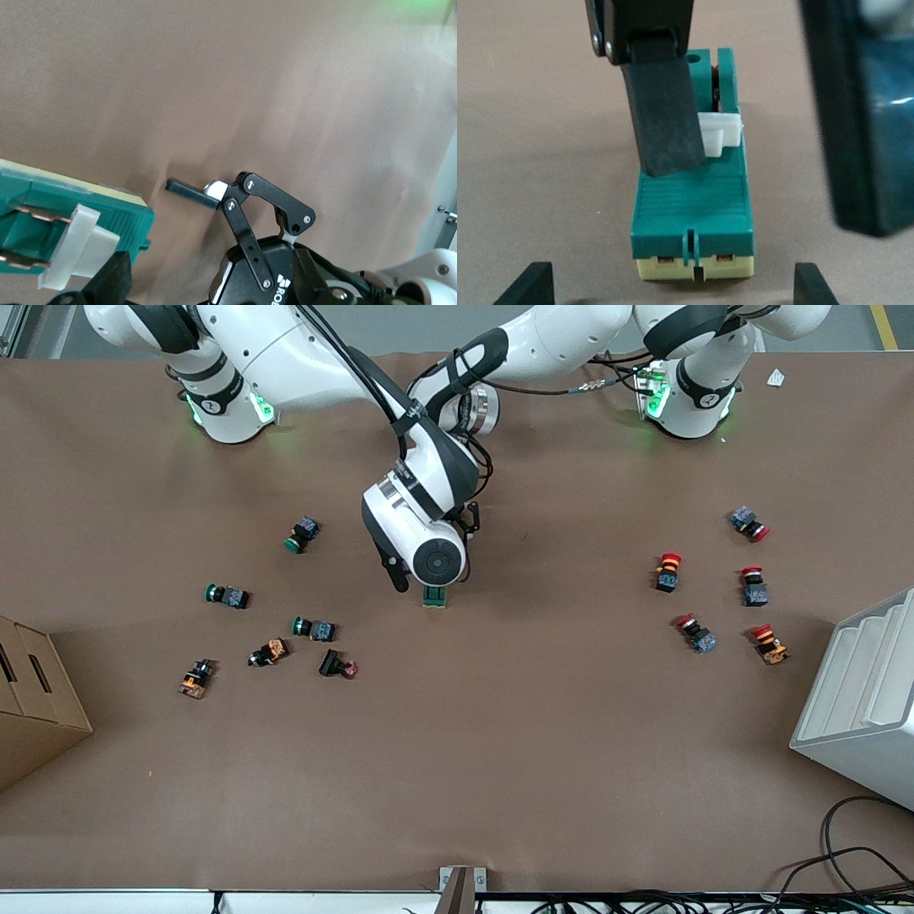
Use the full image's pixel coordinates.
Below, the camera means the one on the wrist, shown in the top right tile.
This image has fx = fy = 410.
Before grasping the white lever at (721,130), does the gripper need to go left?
Nope.
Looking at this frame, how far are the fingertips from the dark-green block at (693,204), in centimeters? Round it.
Measured from the fingertips, the dark-green block at (693,204) is 4 centimeters away.
